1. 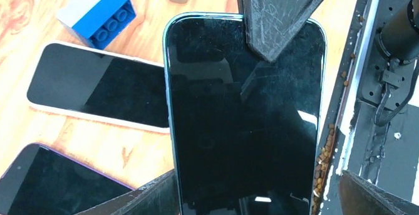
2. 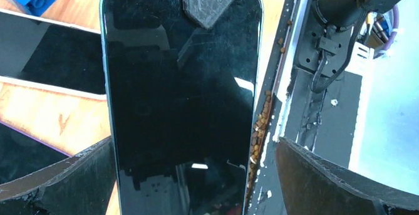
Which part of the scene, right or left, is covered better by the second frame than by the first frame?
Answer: right
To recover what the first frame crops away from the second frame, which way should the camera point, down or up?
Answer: down
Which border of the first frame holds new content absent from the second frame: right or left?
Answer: left
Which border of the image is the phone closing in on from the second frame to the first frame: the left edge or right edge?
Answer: right edge
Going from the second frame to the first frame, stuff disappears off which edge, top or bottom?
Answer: bottom
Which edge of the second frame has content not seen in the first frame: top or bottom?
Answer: bottom
